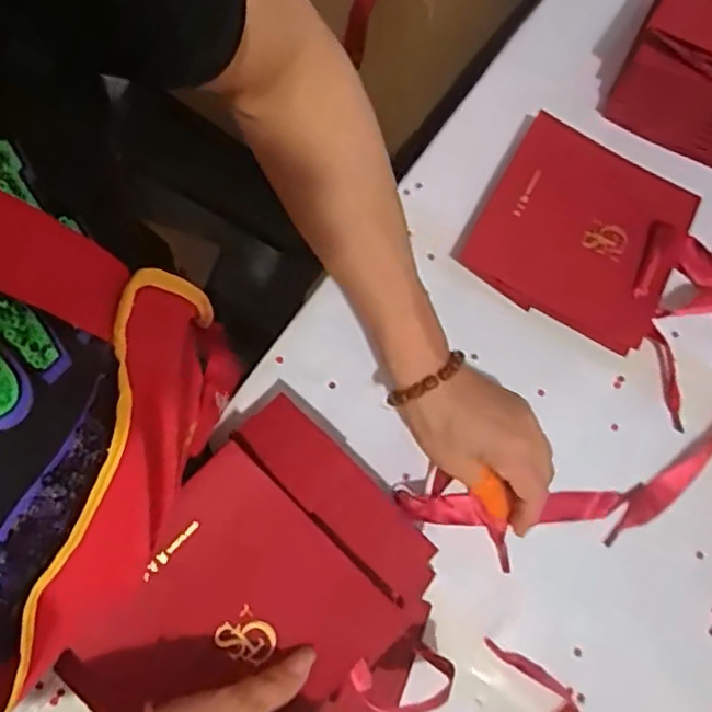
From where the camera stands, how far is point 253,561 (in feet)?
1.228

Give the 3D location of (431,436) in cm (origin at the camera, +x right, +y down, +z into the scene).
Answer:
(4.4, 4.8, 39.0)

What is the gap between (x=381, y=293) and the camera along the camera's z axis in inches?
14.82

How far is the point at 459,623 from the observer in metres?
0.422

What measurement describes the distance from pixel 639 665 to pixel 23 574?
0.387m

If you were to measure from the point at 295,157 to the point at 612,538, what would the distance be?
0.322 m

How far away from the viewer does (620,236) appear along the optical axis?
18.95 inches

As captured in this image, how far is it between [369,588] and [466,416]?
0.114 metres

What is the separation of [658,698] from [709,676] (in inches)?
1.44

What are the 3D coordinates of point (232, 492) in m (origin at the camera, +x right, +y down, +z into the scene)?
(-0.072, 0.080, 0.384)

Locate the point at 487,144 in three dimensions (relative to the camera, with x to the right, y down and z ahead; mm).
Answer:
(105, -169, 532)

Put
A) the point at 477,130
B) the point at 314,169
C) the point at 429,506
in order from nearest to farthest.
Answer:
1. the point at 314,169
2. the point at 429,506
3. the point at 477,130

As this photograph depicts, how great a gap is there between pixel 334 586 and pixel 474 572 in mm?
108

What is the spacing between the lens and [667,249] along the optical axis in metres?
0.485

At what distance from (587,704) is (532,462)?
0.165m

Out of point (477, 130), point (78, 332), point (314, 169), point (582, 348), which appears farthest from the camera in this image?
point (477, 130)

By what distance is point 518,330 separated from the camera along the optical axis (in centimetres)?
48.8

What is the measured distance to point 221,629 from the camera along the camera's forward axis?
358mm

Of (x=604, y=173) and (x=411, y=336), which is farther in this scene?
(x=604, y=173)

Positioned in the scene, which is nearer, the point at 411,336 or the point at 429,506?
the point at 411,336

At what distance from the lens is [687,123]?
0.508m

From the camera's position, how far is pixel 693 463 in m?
0.459

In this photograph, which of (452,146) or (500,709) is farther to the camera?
(452,146)
